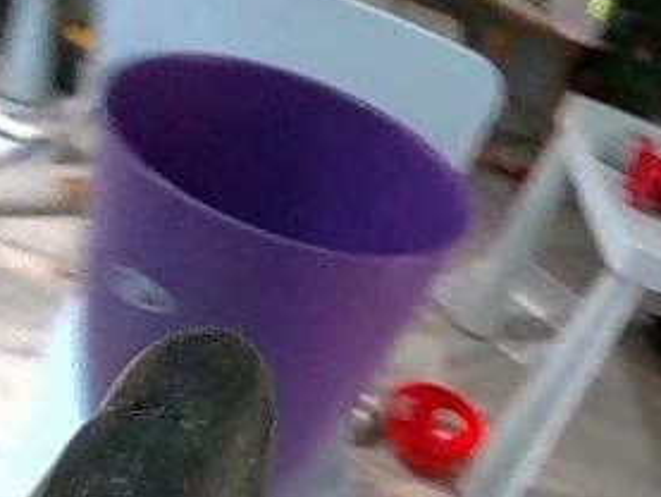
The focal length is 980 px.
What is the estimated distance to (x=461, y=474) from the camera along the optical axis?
4.469 feet

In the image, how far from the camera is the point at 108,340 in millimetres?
726

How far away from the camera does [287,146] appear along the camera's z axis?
2.845ft

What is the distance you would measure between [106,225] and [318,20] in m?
0.33

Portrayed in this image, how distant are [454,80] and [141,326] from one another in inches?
15.95

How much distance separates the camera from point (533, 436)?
4.123 ft

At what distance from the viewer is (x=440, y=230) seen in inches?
31.20

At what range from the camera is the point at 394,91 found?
930 mm

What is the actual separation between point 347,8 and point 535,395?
1.932ft

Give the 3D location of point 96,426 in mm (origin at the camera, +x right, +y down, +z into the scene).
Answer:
(-18, 14, 79)

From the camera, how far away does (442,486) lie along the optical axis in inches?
53.18

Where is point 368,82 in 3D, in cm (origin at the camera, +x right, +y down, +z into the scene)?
(3.8, -15.6, 92.7)

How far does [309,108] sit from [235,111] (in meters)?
0.06

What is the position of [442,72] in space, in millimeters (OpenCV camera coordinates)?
(108, -166, 924)

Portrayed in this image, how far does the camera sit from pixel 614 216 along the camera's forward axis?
118.0 centimetres

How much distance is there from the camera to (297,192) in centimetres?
88.1
